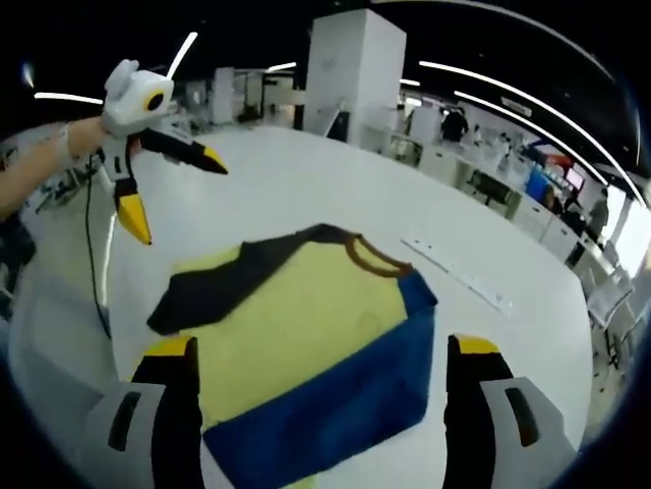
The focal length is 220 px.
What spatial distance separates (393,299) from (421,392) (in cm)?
15.6

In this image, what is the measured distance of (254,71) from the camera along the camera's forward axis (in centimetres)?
472.3

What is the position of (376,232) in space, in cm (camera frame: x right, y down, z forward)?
(12.2, -2.9, 46.4)

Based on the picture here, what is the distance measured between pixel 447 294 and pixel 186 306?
42.1 cm

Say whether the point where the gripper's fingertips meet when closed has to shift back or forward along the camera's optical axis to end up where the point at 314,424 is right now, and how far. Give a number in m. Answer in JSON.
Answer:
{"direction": "forward", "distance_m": 0.034}

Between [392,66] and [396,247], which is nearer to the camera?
[396,247]

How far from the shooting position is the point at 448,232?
50.4 cm

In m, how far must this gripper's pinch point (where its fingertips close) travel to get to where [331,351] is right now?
0.14

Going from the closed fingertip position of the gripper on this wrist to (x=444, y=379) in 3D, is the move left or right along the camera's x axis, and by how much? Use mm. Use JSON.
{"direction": "right", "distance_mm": 151}

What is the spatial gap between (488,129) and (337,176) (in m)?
6.89

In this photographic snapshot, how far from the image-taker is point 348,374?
0.695 feet

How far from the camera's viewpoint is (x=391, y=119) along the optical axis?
2.15m

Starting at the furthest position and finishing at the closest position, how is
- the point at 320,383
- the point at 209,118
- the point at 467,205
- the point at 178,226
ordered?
1. the point at 209,118
2. the point at 467,205
3. the point at 178,226
4. the point at 320,383

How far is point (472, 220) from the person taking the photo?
1.935ft

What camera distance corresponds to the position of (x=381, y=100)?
243.9 cm

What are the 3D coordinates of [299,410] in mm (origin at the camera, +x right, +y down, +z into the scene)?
(-22, 167, 174)

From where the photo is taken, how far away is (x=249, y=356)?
0.22 m

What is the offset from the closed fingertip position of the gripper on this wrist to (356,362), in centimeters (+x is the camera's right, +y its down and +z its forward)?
(3.0, 8.0, 9.7)

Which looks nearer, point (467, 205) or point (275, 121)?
point (467, 205)

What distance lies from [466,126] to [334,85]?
2.76 m

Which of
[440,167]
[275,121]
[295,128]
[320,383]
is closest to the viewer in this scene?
[320,383]

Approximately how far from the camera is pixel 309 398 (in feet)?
0.61

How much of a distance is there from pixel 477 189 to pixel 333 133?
7.002 feet

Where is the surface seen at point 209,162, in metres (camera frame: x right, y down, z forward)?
(-0.149, -0.111, 0.245)

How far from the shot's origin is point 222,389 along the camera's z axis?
181 millimetres

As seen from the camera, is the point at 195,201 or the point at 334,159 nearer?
the point at 195,201

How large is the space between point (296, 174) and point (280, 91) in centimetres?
641.3
